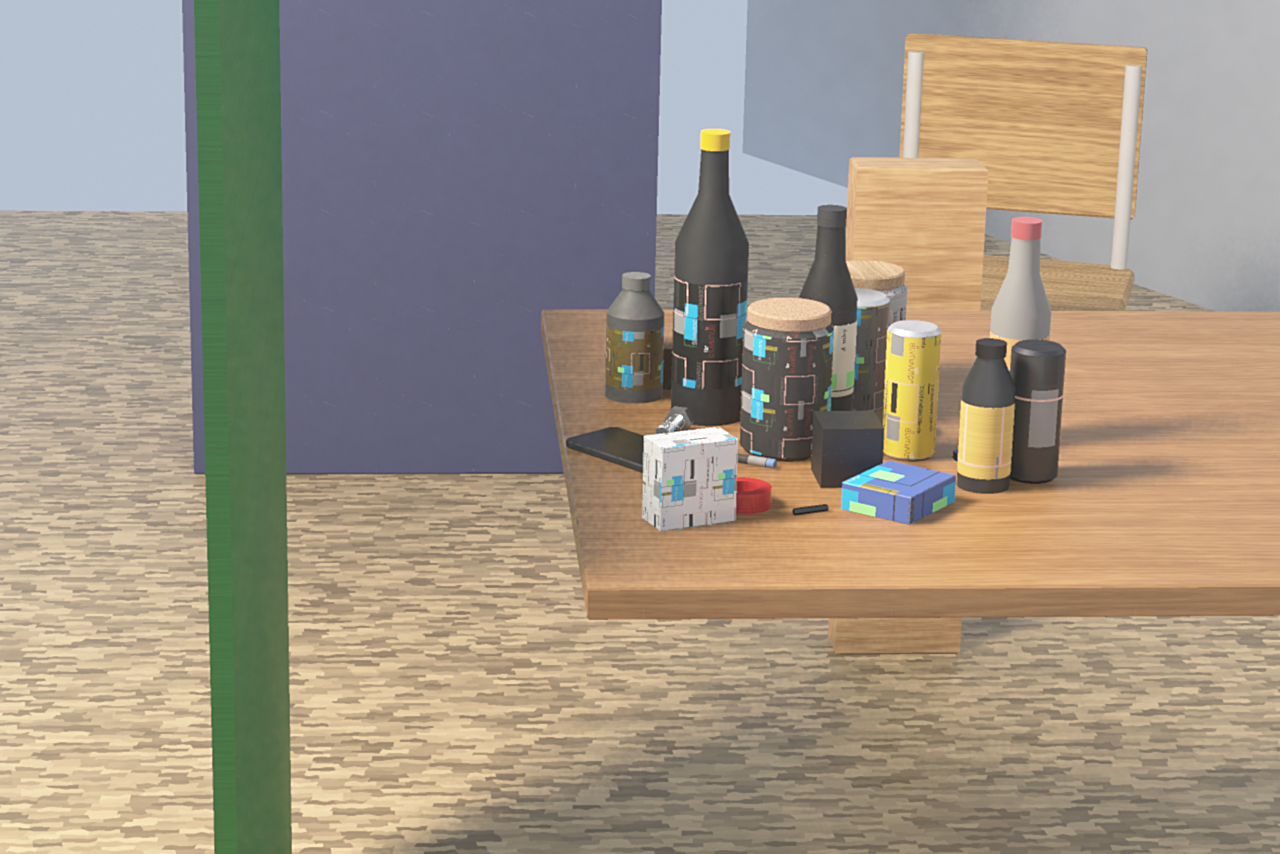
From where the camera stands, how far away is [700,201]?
2.850 metres

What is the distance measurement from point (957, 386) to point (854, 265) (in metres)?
0.177

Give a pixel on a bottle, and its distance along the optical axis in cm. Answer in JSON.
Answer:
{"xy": [710, 295], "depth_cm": 285.2}

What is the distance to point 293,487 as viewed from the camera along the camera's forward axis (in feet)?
16.830

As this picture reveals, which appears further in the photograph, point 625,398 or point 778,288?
point 778,288

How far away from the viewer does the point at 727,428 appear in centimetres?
288.8

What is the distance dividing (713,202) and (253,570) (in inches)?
23.43

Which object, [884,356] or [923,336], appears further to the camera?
[884,356]

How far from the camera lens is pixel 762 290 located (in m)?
6.623

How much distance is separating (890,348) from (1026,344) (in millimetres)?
138

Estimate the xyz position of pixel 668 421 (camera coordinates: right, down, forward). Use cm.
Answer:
(2.9, -0.6, 283.9)

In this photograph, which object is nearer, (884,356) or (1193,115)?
(884,356)

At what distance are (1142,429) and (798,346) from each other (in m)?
0.415

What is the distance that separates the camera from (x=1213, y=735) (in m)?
4.120

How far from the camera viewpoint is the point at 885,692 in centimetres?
425.0

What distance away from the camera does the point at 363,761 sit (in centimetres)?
396.1

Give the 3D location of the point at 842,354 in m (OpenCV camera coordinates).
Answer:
(0.206, -0.074, 2.854)

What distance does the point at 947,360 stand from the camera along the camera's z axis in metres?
3.158
